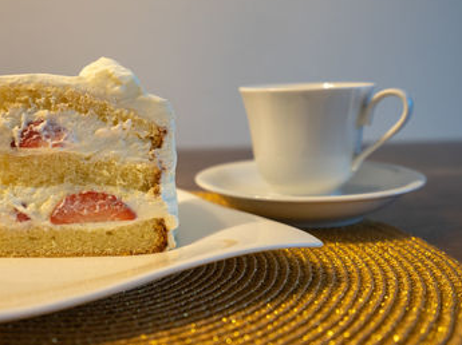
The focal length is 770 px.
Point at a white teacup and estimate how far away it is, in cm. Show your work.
Position in the image: (314, 133)
Endpoints: (252, 147), (411, 108)
Apparent size = sqrt((411 - 252)^2 + (147 - 108)^2) = 164 px
Physical size: about 9.7 cm
Distance = focal length * physical size / apparent size = 770 * 9.7 / 164 = 45.5 cm
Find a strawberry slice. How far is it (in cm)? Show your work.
Position in the image: (90, 209)
Endpoints: (52, 211), (129, 207)
Apparent size = sqrt((129 - 52)^2 + (211 - 207)^2) = 77 px
Physical size: about 3.9 cm
Distance = focal length * physical size / apparent size = 770 * 3.9 / 77 = 39.0 cm
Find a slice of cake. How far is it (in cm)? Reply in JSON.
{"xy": [72, 167], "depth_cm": 39.3}
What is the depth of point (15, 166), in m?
0.394
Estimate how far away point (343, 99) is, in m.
0.446
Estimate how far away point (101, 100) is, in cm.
38.6
